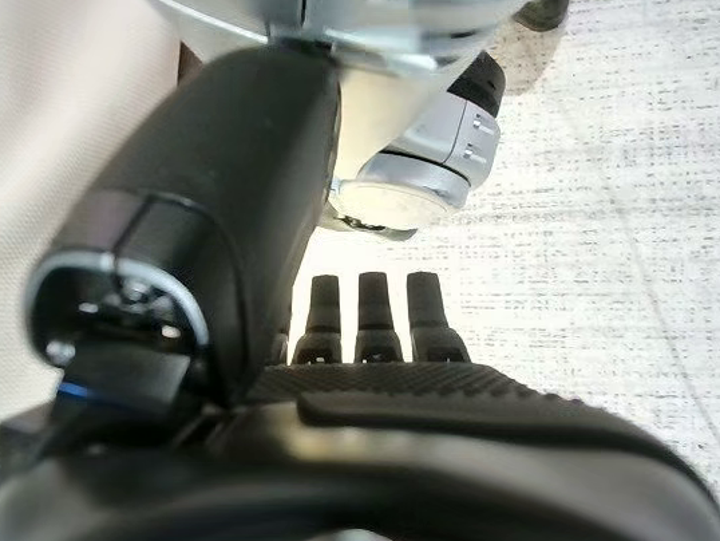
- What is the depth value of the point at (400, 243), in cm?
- Approximately 63.5 cm.
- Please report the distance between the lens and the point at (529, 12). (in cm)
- Maybe 59.1 cm.
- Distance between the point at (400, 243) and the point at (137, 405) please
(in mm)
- approx 596 mm
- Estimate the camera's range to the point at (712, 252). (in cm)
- Close to 59.6 cm.
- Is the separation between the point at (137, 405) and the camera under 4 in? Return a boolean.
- True
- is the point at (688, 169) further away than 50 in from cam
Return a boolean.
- False
